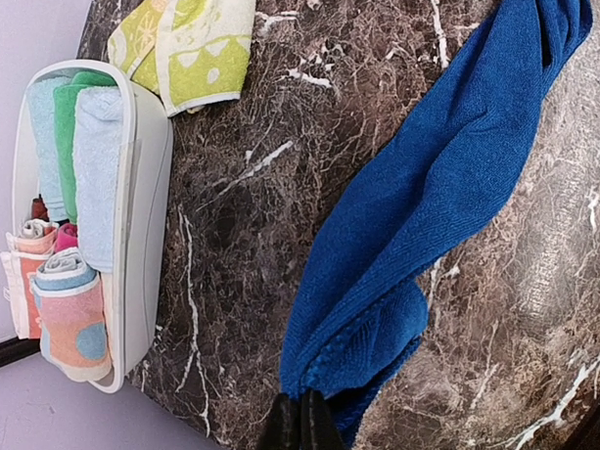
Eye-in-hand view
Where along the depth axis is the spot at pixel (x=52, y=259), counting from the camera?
roughly 26.8 cm
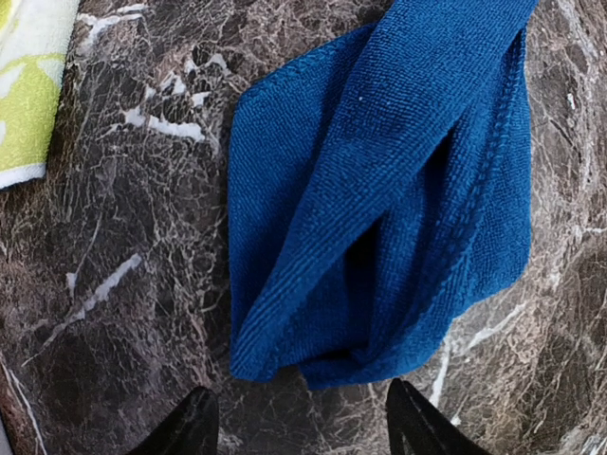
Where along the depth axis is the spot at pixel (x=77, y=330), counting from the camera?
roughly 12.5 cm
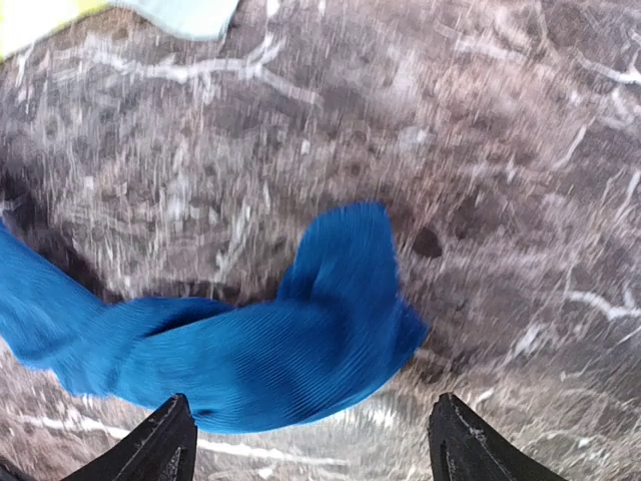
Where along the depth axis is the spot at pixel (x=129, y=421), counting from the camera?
roughly 17.3 cm
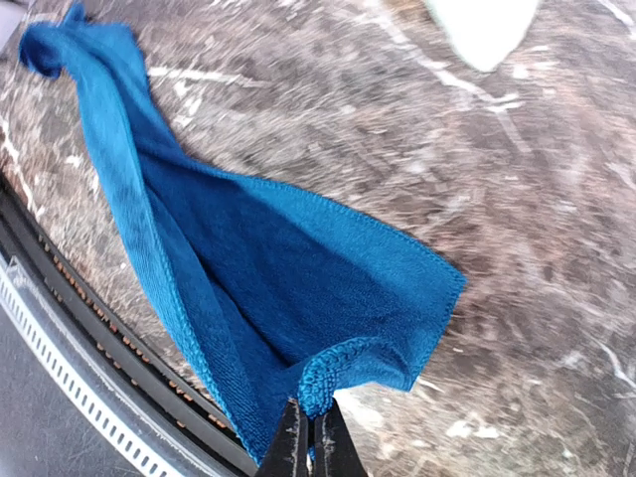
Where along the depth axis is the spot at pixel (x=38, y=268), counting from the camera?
roughly 29.4 cm
